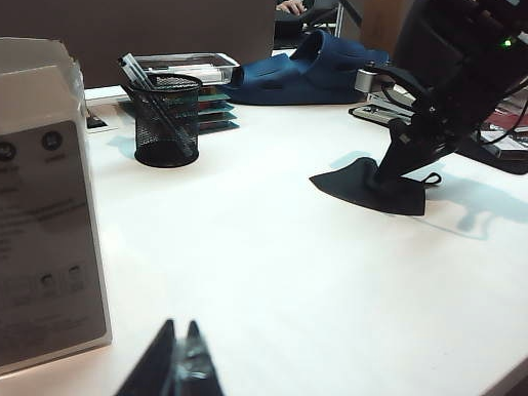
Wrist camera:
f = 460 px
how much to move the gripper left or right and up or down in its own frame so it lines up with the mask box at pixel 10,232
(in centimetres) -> left 10.8 cm; down 8.2 cm
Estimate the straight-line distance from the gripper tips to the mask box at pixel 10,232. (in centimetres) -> 19.2 cm
